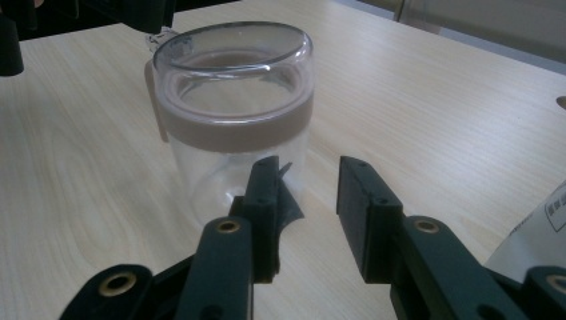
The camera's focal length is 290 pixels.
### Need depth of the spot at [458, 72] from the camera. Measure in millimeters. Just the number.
347

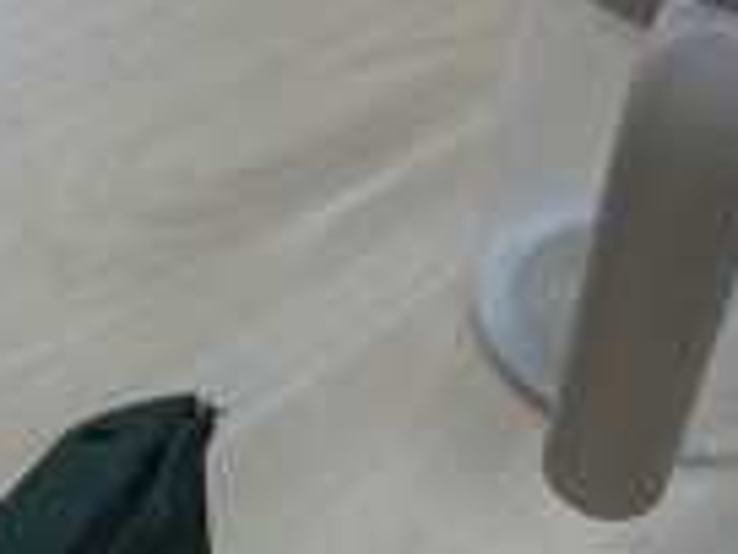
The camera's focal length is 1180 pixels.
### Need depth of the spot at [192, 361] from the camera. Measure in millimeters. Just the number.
210

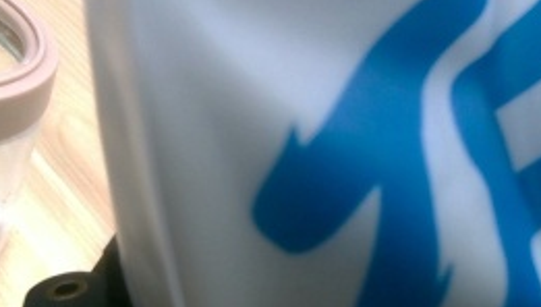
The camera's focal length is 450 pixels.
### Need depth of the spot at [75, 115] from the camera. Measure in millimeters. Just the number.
260

